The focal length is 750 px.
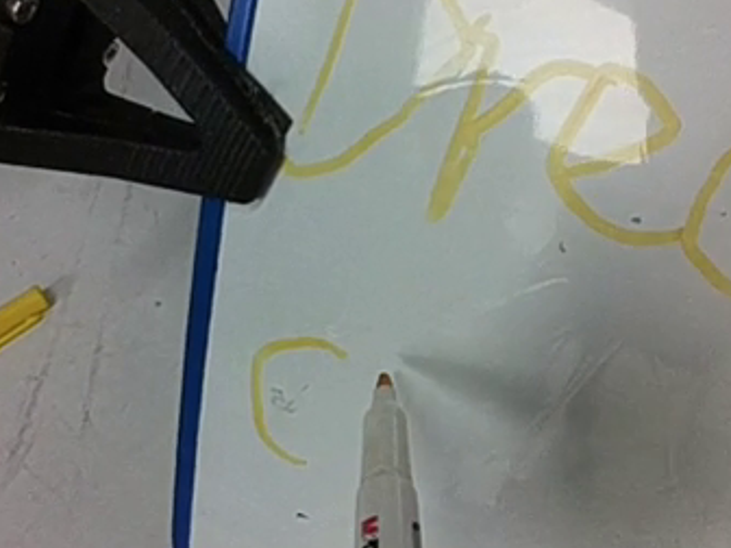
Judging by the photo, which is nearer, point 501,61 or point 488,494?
point 501,61

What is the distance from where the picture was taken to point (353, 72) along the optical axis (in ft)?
0.47

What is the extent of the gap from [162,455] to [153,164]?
0.495 feet

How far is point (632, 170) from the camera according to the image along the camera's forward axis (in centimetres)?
12.7

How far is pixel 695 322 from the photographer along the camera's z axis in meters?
0.13

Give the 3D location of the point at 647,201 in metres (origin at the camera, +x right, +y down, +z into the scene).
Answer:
(0.051, -0.013, 0.128)

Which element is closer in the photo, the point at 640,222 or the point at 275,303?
the point at 640,222

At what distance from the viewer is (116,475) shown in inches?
10.41

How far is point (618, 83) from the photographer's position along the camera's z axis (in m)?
0.12

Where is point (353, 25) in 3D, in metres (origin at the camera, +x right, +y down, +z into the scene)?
(-0.002, -0.048, 0.140)

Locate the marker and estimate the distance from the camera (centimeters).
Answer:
(388, 538), 10.3 centimeters

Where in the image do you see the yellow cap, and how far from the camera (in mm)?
(7, 320), 297 mm

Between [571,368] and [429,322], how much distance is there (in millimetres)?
30

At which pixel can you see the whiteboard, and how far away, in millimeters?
(686, 472), 142 millimeters

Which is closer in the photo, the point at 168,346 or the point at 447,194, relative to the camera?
the point at 447,194

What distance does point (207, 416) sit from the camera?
187 millimetres

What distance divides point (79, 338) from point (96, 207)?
7.1cm

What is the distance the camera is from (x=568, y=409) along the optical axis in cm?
14.8

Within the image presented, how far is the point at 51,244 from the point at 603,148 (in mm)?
276

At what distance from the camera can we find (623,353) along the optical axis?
0.14 meters
